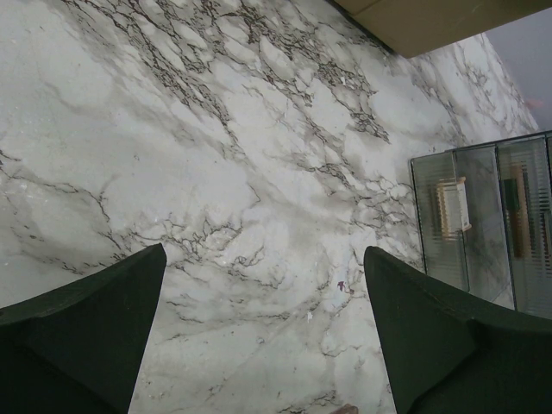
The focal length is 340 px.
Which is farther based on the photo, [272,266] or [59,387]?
[272,266]

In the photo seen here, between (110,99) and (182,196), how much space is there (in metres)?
0.070

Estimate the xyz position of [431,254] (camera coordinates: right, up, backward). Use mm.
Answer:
(181, -52, -398)

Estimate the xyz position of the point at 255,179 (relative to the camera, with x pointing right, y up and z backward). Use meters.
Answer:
(-0.018, 0.024, -0.257)

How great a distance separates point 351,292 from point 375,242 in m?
0.061

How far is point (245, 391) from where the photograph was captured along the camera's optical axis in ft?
0.791

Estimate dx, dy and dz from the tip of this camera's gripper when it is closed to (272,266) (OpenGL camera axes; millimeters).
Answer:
(2, -24, -114)

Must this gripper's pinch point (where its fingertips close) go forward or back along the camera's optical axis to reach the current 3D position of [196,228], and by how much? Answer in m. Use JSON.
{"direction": "forward", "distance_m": 0.074}

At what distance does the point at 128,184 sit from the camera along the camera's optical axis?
0.198 meters

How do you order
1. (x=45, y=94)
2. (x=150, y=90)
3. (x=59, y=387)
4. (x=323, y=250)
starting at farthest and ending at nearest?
(x=323, y=250)
(x=150, y=90)
(x=45, y=94)
(x=59, y=387)

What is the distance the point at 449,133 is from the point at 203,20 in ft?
1.240

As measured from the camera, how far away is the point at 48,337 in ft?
0.244

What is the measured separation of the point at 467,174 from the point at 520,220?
9.6 centimetres

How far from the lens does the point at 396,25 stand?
330mm

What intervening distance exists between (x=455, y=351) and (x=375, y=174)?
29.7cm

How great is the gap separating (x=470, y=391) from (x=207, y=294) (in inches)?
7.12

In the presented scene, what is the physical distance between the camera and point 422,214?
399mm

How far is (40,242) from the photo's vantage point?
0.169 m

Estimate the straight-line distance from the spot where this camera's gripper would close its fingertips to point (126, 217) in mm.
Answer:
96

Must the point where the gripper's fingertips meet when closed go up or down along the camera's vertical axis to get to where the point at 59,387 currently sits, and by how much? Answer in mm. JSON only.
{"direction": "down", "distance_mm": 22}

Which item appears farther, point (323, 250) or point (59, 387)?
point (323, 250)

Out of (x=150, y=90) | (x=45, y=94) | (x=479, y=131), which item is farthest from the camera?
(x=479, y=131)

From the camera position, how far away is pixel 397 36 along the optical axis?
34.9 centimetres

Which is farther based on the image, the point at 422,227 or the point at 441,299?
the point at 422,227

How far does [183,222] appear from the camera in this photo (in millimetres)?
218

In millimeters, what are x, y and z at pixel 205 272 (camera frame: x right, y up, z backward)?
(-49, -41, -226)

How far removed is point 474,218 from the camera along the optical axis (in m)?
0.509
